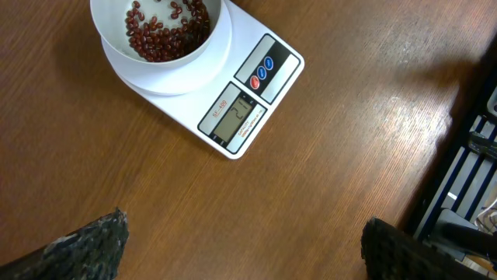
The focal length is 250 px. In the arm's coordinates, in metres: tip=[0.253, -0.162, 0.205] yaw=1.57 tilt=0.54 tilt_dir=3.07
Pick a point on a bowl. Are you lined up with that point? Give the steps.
Bowl: at (111, 19)
Where the gripper would land: (241, 182)
Gap right in the image ≈ -0.131 m
Gap up in the image ≈ 0.165 m
Image right, in the arm's axes = (cos(yaw), sin(yaw)) = (cos(1.57), sin(1.57)) = (0.001, 1.000)
Image up, in the arm's axes = (-sin(yaw), cos(yaw)) = (-1.000, 0.001)
Move = gap right · image right + gap up · image up = -0.131 · (0.001, 1.000) + 0.165 · (-1.000, 0.001) = (-0.165, -0.131) m
Target = tip + move = (0.253, -0.162) + (-0.165, -0.131) = (0.088, -0.293) m
Distance to move = √((-0.165)² + (-0.131)²) = 0.211 m
Lined up (within 0.02 m)? 0.211 ≥ 0.02, so no
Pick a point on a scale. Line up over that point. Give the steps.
Scale: at (220, 94)
Where the gripper would land: (241, 182)
Gap right in the image ≈ -0.025 m
Gap up in the image ≈ 0.103 m
Image right, in the arm's axes = (cos(yaw), sin(yaw)) = (cos(1.57), sin(1.57)) = (0.001, 1.000)
Image up, in the arm's axes = (-sin(yaw), cos(yaw)) = (-1.000, 0.001)
Move = gap right · image right + gap up · image up = -0.025 · (0.001, 1.000) + 0.103 · (-1.000, 0.001) = (-0.103, -0.025) m
Target = tip + move = (0.253, -0.162) + (-0.103, -0.025) = (0.150, -0.187) m
Distance to move = √((-0.103)² + (-0.025)²) = 0.106 m
Lined up before the move (within 0.02 m)? 0.106 ≥ 0.02, so no
